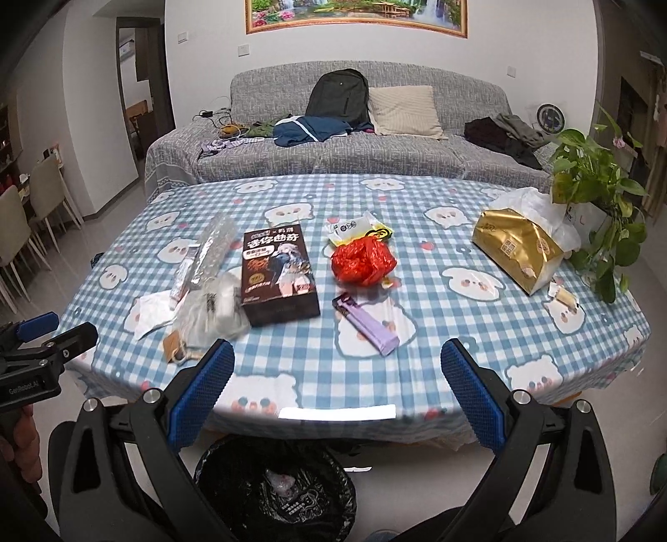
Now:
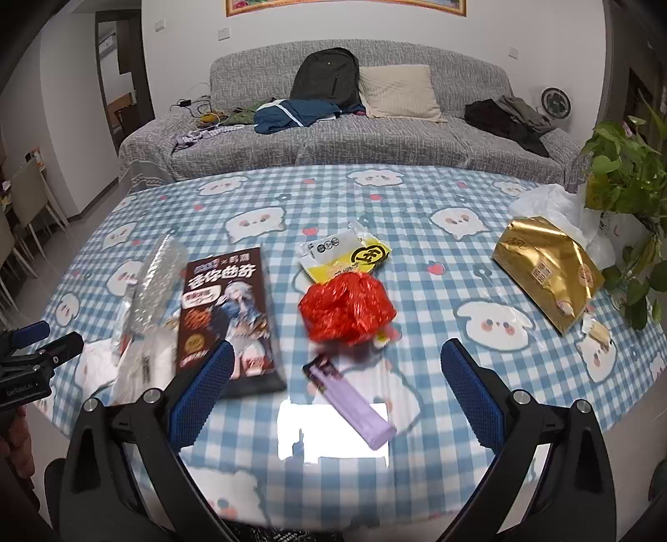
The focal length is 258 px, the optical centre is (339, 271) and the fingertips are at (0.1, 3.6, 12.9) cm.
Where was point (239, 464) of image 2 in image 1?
[282, 369]
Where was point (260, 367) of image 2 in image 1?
[307, 289]
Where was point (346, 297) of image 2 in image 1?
[363, 251]
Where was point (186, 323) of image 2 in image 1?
[249, 267]
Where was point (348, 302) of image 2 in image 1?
[365, 254]
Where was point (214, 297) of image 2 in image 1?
[270, 251]
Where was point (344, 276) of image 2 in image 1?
[362, 239]
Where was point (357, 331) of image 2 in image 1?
[372, 268]
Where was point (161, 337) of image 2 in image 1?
[225, 279]
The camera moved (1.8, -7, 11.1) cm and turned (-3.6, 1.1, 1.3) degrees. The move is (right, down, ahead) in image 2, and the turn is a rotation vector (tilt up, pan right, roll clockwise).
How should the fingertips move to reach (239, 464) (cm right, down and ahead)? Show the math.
Same point in image 1: (282, 369)
Lens distortion: too large to triangulate
Estimated depth ≈ 15.9 cm
Right of the camera ≈ -8.5 cm
Down from the camera ≈ 16.3 cm
Offset = (right, down, depth) - fingertips = (-8.5, 16.3, 15.9) - (0.1, 3.6, 12.9) = (-8.6, 12.7, 3.0) cm
If I closed now, would that point be between the fingertips? no
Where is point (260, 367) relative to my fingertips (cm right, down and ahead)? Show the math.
Same point in image 1: (307, 289)
Lens distortion: too large to triangulate
Estimated depth ≈ 18.0 cm
Right of the camera ≈ -6.0 cm
Down from the camera ≈ 7.3 cm
Offset = (right, down, depth) - fingertips = (-6.0, 7.3, 18.0) - (0.1, 3.6, 12.9) = (-6.1, 3.7, 5.1) cm
If I closed now, would that point be between the fingertips? no
